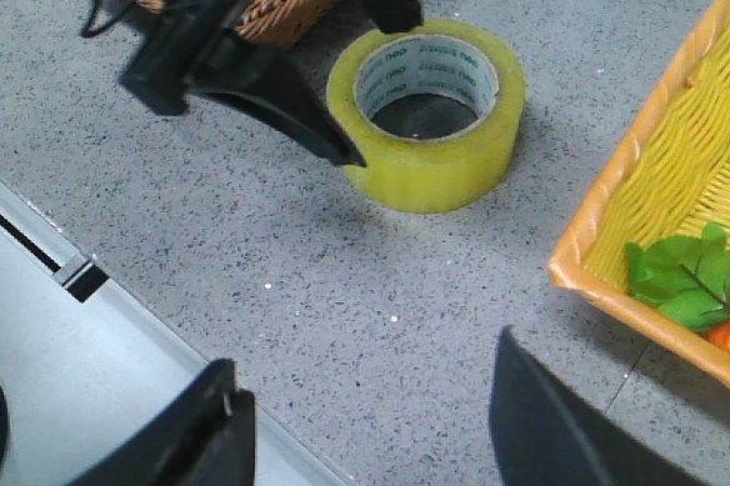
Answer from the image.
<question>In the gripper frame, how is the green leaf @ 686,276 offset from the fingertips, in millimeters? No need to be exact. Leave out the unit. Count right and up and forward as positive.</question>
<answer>[143, -45, 154]</answer>
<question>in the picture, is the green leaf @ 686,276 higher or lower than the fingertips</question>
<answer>Higher.</answer>
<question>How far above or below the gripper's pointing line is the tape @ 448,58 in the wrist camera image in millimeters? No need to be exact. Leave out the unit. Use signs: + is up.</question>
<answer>37</answer>
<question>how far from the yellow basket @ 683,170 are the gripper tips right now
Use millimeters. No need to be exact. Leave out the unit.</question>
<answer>274</answer>
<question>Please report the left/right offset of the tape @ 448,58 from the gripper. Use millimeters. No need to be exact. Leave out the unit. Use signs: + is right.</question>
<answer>51</answer>
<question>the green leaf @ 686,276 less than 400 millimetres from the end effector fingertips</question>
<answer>Yes.</answer>
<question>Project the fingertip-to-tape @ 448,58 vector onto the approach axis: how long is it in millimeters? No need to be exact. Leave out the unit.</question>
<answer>292</answer>
